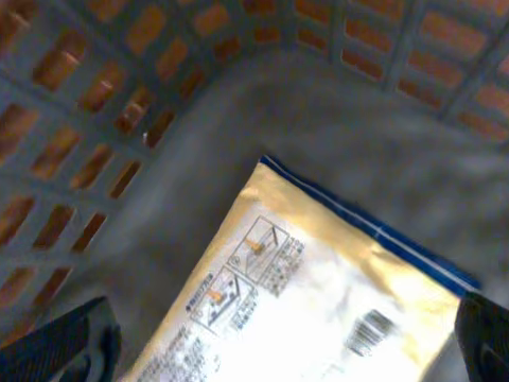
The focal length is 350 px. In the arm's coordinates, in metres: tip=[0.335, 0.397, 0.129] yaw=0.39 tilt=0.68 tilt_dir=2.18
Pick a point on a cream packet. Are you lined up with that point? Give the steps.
Cream packet: at (309, 287)
Spot straight below the gripper: (315, 289)
Error right in the picture ≈ -0.004 m
Error up in the picture ≈ 0.002 m
Picture right, in the arm's axes = (cos(yaw), sin(yaw)) = (cos(0.39), sin(0.39)) = (0.925, 0.380)
Picture up, in the arm's axes = (-sin(yaw), cos(yaw)) = (-0.380, 0.925)
Move = error right · picture right + error up · picture up = -0.004 · (0.925, 0.380) + 0.002 · (-0.380, 0.925) = (-0.004, 0.000) m
Target = tip + move = (0.335, 0.397) + (-0.004, 0.000) = (0.331, 0.397) m
Length of the move = √((-0.004)² + 0.000²) = 0.004 m
Lined up (within 0.02 m)? 0.004 < 0.02, so yes
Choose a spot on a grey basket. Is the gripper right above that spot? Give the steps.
Grey basket: at (74, 106)
Spot straight below the gripper: (315, 289)
Error right in the picture ≈ -0.100 m
Error up in the picture ≈ 0.079 m
Picture right, in the arm's axes = (cos(yaw), sin(yaw)) = (cos(0.39), sin(0.39)) = (0.925, 0.380)
Picture up, in the arm's axes = (-sin(yaw), cos(yaw)) = (-0.380, 0.925)
Move = error right · picture right + error up · picture up = -0.100 · (0.925, 0.380) + 0.079 · (-0.380, 0.925) = (-0.123, 0.035) m
Target = tip + move = (0.335, 0.397) + (-0.123, 0.035) = (0.212, 0.432) m
Length of the move = √((-0.123)² + 0.035²) = 0.128 m
Lined up (within 0.02 m)? 0.128 ≥ 0.02, so no
